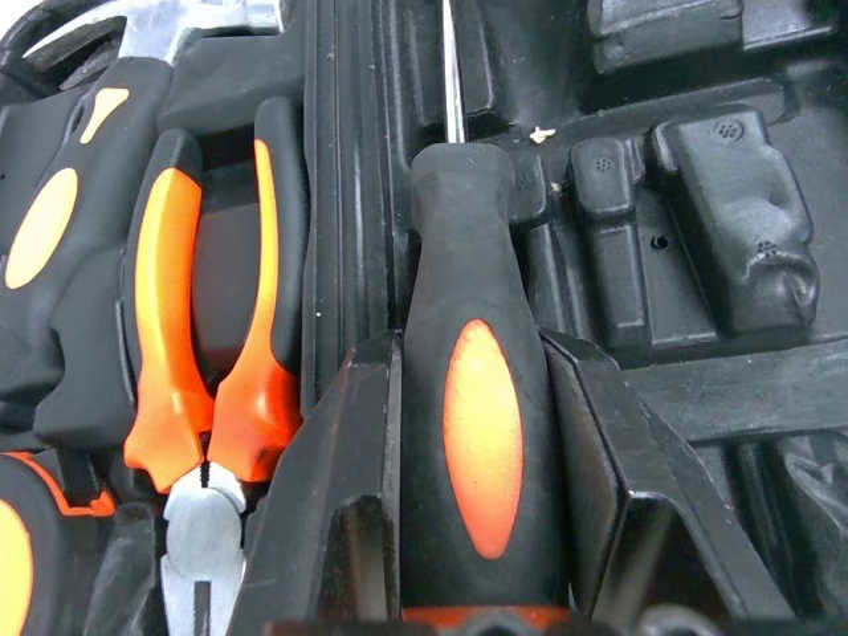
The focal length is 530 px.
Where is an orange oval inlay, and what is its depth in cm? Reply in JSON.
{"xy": [477, 439], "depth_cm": 6.9}
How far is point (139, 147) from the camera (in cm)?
14.9
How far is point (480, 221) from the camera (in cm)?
9.2
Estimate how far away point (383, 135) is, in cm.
12.1
